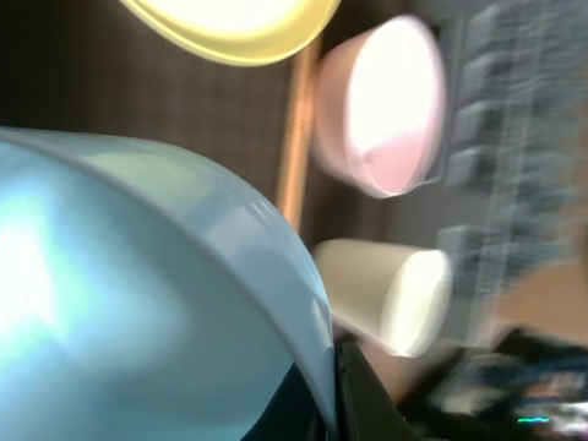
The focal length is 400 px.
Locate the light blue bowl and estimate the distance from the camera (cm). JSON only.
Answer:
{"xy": [77, 270], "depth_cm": 12.4}

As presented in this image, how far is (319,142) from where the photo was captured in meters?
0.280

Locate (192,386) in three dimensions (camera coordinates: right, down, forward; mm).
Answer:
(-33, 55, 134)

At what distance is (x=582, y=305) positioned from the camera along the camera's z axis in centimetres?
81.1

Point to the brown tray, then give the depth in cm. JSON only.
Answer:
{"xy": [77, 74], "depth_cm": 17.3}

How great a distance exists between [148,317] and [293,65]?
18.8 cm

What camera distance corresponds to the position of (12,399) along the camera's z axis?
0.119 meters

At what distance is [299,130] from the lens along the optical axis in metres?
0.270

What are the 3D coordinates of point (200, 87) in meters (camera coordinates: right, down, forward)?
(-0.049, -0.070, 0.214)

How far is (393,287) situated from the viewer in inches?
9.90

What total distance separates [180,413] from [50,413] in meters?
0.037

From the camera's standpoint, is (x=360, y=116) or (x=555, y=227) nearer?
(x=360, y=116)

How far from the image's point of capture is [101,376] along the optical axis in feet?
0.432

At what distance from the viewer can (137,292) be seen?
5.03 inches

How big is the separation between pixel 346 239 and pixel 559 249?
57.7 cm

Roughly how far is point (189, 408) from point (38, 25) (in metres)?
0.154

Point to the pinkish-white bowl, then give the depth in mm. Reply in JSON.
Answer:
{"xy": [379, 104], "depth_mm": 322}

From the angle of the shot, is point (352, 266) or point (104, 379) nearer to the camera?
point (104, 379)

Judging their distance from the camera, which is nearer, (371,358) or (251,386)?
(251,386)

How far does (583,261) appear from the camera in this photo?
79.8 centimetres
